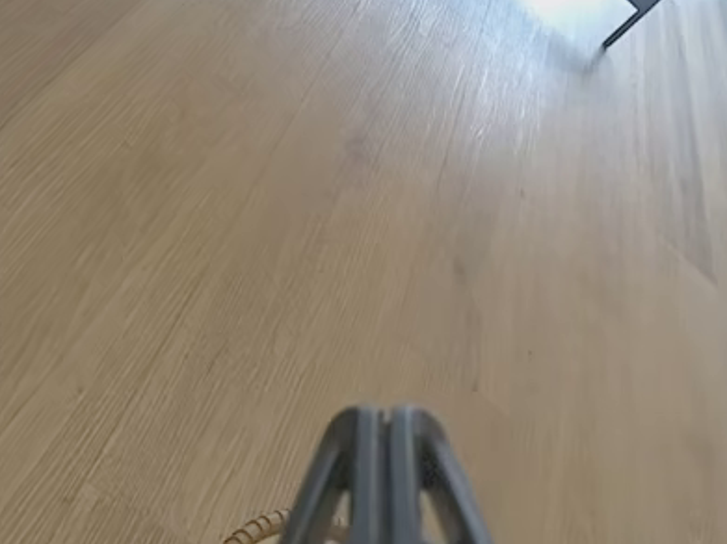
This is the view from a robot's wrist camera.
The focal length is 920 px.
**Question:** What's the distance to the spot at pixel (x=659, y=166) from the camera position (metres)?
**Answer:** Approx. 1.541 m

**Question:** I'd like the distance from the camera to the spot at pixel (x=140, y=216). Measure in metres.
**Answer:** Approx. 0.756 m

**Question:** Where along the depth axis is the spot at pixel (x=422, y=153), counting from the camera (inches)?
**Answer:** Approx. 43.0 in

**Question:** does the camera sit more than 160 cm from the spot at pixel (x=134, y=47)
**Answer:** No

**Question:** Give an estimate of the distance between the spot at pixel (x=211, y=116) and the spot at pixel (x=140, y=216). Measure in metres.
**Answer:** Approx. 0.173 m

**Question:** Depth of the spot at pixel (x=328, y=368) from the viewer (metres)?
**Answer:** Approx. 0.786 m

